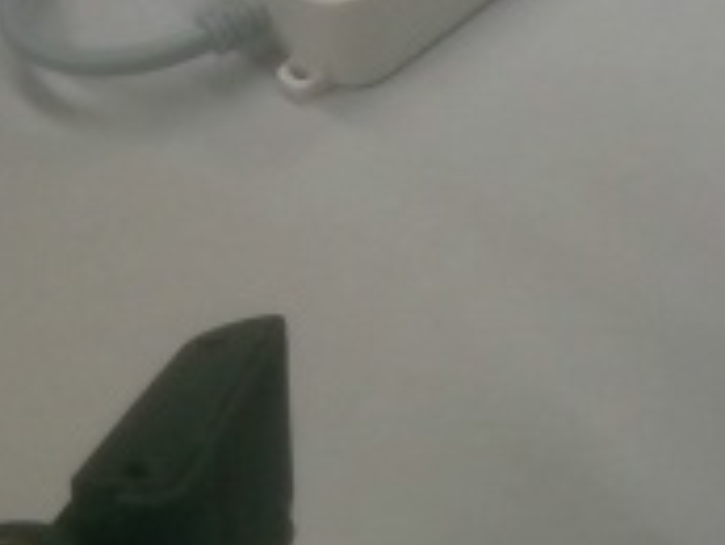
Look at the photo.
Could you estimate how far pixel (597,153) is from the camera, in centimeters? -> The depth is 22.2 cm.
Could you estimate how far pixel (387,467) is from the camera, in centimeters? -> The depth is 18.2 cm.
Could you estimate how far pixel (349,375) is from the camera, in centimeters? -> The depth is 19.7 cm.
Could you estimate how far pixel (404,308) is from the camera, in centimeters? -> The depth is 20.5 cm.
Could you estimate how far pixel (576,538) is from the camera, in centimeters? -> The depth is 16.6 cm.
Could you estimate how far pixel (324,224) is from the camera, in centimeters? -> The depth is 22.4 cm.
